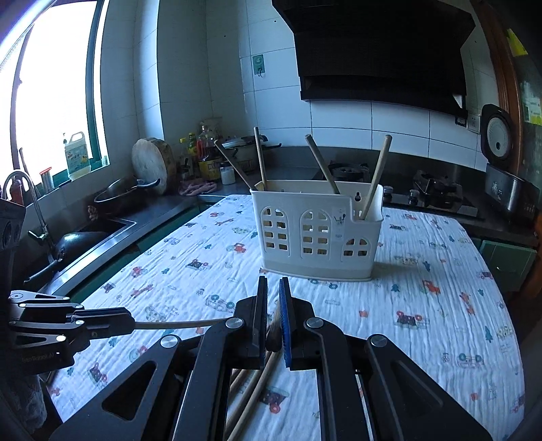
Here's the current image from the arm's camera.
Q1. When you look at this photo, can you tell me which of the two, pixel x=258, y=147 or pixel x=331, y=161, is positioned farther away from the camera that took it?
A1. pixel x=331, y=161

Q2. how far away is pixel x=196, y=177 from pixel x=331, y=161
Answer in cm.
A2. 71.3

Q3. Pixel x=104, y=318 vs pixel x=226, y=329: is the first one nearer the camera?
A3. No.

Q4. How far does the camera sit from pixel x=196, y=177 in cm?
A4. 97.6

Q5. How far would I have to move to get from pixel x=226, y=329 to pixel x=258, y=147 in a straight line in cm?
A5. 31.0

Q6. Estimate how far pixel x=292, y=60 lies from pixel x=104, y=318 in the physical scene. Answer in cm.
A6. 126.7

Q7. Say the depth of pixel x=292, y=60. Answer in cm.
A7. 85.5

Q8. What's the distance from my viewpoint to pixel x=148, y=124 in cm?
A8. 91.3

